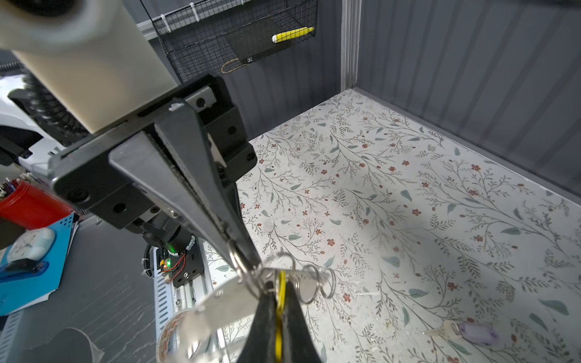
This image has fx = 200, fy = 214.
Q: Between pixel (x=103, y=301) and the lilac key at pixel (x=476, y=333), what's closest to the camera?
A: the lilac key at pixel (x=476, y=333)
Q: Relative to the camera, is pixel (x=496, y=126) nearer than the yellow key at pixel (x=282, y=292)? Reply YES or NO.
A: NO
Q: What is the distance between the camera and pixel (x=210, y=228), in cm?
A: approx. 8.0 centimeters
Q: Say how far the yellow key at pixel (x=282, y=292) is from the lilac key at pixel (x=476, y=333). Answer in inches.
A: approx. 16.6 inches
